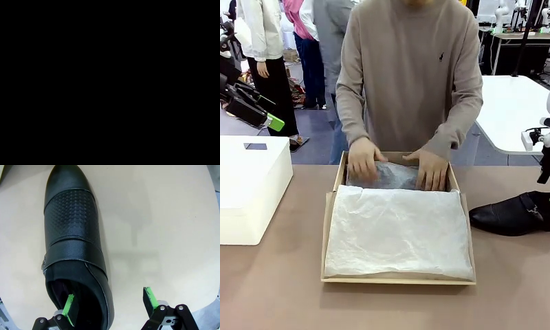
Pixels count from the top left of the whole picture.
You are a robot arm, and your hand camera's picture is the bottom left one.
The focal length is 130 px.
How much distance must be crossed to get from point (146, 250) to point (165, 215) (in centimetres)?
6.3

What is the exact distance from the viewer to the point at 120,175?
0.176 metres

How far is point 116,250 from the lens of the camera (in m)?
0.207

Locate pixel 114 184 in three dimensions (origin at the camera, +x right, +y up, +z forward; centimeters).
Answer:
(1.2, 10.7, 18.2)

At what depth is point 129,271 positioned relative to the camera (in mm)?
210

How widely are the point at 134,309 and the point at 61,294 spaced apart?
6.47 inches

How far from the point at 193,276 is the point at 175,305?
0.218ft

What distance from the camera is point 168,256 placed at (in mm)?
189

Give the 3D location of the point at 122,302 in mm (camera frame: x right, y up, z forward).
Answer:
(29, -98, 228)

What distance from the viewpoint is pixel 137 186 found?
175 millimetres

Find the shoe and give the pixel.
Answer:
(73, 241)

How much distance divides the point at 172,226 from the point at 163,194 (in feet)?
0.175

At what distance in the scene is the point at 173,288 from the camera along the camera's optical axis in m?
0.198

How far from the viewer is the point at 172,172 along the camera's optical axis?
154 millimetres

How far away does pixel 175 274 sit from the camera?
0.192 metres
